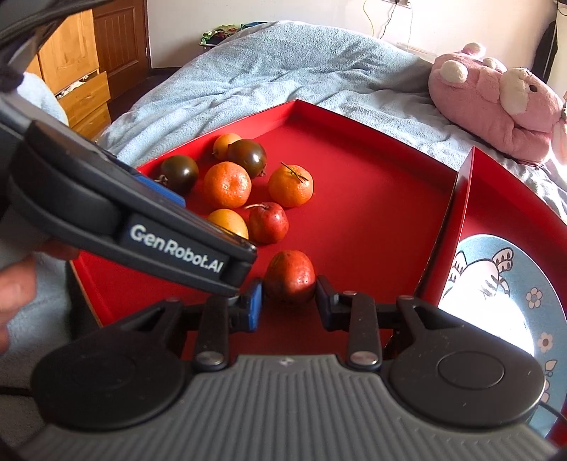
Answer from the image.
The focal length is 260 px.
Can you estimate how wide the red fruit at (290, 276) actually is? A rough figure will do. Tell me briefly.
That'd be about 0.03 metres.
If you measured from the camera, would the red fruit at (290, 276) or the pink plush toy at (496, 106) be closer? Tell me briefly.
It's the red fruit.
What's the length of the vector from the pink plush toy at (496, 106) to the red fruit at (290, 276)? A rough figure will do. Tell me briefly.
About 0.60 metres apart.
